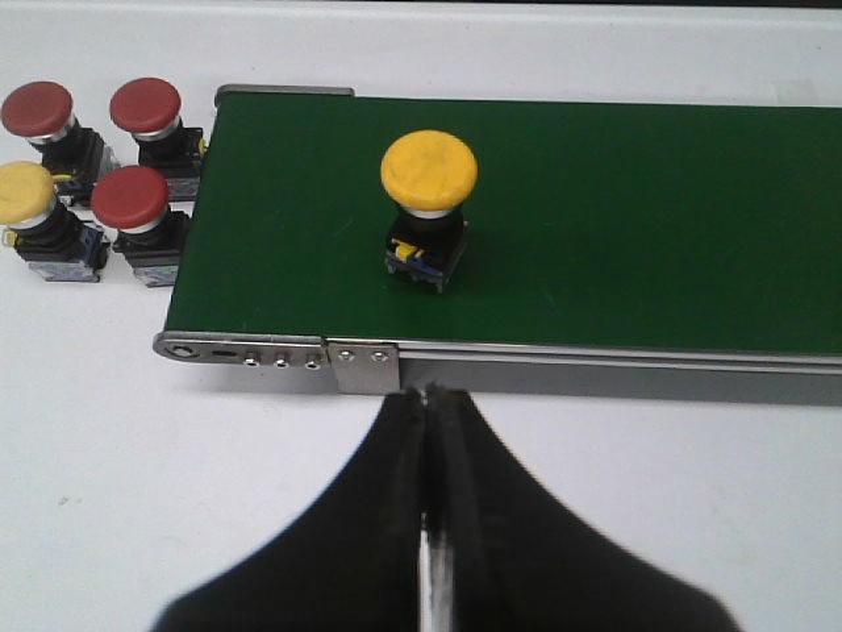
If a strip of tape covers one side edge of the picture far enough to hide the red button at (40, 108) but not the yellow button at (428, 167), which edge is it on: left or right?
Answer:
Left.
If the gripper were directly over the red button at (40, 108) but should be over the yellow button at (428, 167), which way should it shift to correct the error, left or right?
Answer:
Right.
